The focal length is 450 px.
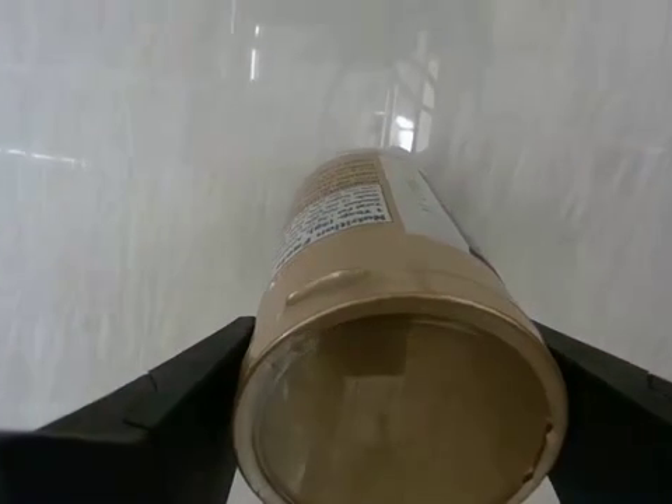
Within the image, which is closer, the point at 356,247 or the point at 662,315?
the point at 356,247

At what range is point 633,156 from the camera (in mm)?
173

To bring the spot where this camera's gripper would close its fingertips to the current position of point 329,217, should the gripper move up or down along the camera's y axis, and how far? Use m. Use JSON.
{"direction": "up", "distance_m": 0.028}

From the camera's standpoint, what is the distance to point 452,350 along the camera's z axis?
0.076 metres

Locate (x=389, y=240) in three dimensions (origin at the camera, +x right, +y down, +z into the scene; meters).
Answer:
(0.010, -0.002, 0.084)

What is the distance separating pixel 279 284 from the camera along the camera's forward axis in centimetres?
8.6

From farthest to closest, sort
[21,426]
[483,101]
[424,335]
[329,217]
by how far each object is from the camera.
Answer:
[21,426]
[483,101]
[329,217]
[424,335]

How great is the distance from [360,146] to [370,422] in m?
0.116

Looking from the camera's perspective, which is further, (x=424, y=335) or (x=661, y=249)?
(x=661, y=249)

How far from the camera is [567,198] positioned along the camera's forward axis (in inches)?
6.92

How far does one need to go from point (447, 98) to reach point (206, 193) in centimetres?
9.9

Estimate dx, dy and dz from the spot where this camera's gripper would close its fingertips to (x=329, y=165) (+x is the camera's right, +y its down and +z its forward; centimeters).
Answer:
(-1.4, -5.1, 5.3)

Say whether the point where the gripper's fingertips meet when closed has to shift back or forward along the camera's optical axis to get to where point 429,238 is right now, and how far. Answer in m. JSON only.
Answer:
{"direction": "back", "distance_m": 0.023}

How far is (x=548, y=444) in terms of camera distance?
0.079 m

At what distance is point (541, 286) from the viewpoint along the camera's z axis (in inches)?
7.13

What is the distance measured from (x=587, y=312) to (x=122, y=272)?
0.621ft

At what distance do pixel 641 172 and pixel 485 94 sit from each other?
2.72 inches

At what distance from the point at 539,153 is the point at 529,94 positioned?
0.022 metres

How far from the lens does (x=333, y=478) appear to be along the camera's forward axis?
0.275 feet

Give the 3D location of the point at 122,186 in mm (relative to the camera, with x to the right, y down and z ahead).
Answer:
(-83, -25, 178)

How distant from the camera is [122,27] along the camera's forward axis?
17.0 centimetres

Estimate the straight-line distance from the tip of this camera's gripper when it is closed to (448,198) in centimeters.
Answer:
8.6

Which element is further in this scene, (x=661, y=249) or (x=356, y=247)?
(x=661, y=249)

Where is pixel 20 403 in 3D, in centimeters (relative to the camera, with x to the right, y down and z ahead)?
(-13.4, 6.5, 19.2)

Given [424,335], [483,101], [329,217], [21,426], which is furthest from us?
[21,426]

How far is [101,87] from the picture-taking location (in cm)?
17.3

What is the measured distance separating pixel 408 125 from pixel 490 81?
0.114 feet
